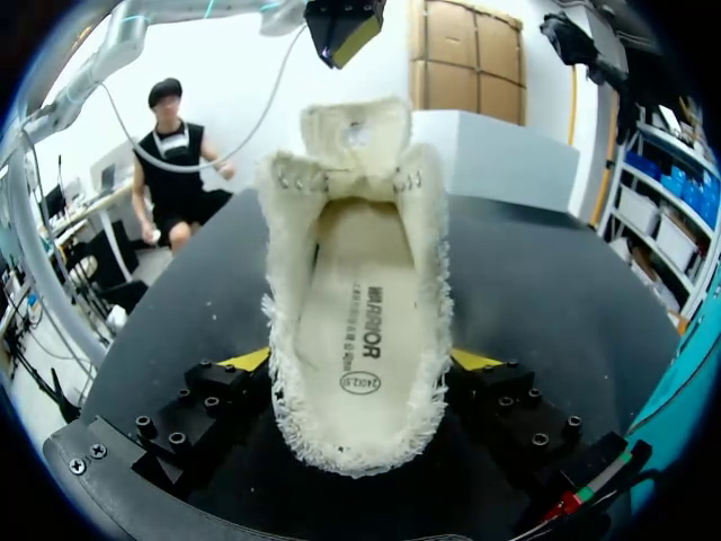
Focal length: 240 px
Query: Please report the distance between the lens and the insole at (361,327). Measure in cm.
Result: 12.0 cm.
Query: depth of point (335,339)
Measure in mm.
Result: 114 mm.
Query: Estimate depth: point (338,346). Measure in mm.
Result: 111 mm.
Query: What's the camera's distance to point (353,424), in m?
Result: 0.080 m.
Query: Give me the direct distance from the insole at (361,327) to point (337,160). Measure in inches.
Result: 4.8 in.
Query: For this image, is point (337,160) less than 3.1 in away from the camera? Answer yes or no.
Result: No.
